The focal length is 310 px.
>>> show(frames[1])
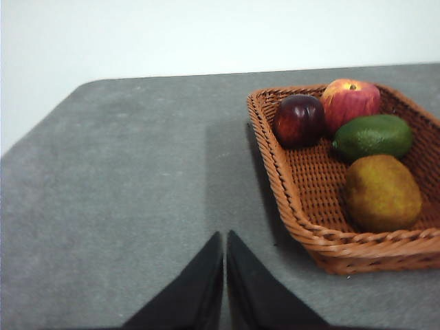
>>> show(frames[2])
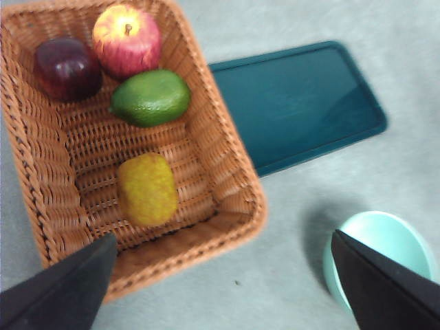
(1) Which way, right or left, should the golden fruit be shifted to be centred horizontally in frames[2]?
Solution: right
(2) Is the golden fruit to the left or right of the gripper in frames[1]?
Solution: right
